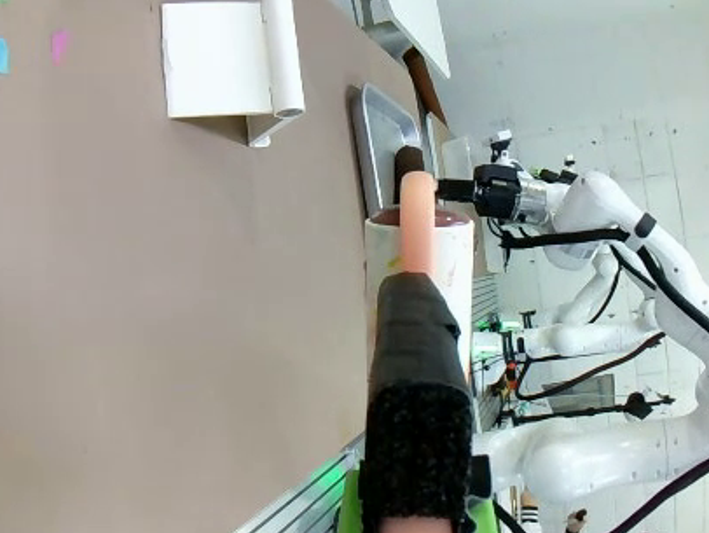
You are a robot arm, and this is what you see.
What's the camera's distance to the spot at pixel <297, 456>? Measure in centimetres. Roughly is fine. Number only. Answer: 62
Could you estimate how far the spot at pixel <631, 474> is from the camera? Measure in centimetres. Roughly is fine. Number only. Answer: 87
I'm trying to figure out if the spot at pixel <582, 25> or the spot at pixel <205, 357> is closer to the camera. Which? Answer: spot at pixel <205, 357>
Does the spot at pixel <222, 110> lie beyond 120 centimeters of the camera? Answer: Nope
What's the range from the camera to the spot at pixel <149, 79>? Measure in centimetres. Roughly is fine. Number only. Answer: 47
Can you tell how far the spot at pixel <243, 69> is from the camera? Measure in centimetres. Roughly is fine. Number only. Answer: 52
